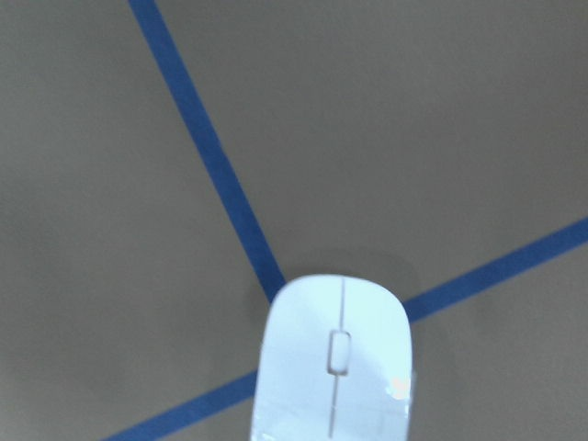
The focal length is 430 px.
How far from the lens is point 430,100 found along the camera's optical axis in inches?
7.05

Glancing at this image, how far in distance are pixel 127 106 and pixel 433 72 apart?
0.129m

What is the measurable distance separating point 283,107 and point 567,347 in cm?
16.0

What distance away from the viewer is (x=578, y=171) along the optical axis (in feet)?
0.588

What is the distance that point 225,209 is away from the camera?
182mm

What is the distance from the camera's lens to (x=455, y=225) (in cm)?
18.1

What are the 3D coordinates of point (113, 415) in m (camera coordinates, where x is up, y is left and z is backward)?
(-0.085, 0.080, -0.188)

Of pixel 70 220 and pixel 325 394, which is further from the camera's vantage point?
pixel 70 220

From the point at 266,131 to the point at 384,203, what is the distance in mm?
58

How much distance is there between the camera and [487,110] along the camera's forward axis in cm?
17.9

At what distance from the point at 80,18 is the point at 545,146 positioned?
0.661 feet

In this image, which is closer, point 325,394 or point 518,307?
point 325,394

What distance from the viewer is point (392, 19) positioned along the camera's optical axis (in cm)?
17.5

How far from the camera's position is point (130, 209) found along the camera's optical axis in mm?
183

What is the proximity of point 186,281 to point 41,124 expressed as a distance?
0.089 metres

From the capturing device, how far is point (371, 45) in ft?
0.579

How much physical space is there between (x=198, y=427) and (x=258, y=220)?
9.5 cm

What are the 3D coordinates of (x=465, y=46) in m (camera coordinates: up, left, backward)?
(0.073, -0.071, -0.177)

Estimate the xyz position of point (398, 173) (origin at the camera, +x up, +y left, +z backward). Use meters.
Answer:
(0.021, -0.044, -0.180)

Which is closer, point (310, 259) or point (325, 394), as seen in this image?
point (325, 394)

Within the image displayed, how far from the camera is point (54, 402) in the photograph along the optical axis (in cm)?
18.8
